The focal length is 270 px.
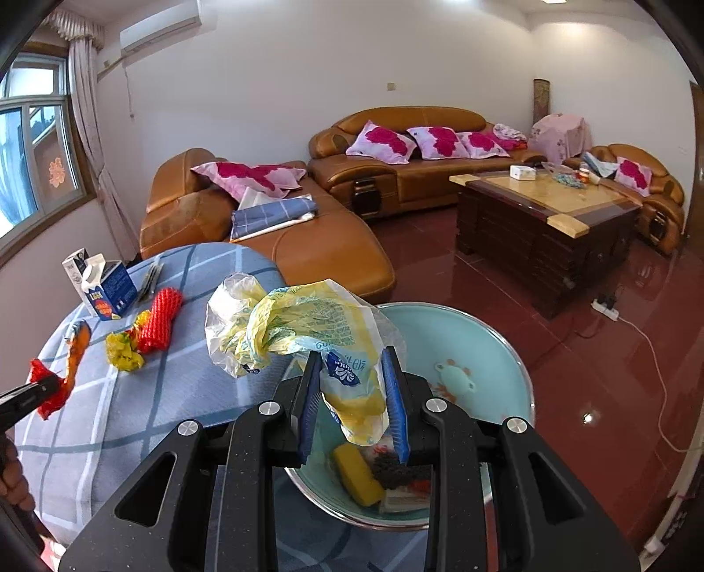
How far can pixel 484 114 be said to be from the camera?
264.5cm

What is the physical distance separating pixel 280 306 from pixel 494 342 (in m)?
0.21

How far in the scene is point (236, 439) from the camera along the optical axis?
0.06 metres

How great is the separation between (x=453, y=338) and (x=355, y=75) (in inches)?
111.12

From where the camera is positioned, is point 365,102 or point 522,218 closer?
point 522,218

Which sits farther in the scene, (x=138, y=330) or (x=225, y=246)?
(x=225, y=246)

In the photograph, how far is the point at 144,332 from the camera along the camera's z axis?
0.26 metres

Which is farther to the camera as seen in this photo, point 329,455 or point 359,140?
point 359,140

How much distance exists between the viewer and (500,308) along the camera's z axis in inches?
43.13

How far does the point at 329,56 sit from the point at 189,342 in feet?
9.30

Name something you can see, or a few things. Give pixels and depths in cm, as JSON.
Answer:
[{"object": "glossy enamelled basin", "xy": [480, 348], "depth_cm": 25.6}]

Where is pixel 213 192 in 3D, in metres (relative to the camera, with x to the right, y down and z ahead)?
(-0.706, -0.503, 1.241)

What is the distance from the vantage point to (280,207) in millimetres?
1181

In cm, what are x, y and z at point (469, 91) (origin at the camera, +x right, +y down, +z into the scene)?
(148.5, -242.6, 243.9)

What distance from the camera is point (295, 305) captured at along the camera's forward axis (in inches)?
5.05

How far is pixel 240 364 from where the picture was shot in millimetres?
131

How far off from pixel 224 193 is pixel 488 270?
1485 millimetres

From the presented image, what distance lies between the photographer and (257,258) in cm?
40.0
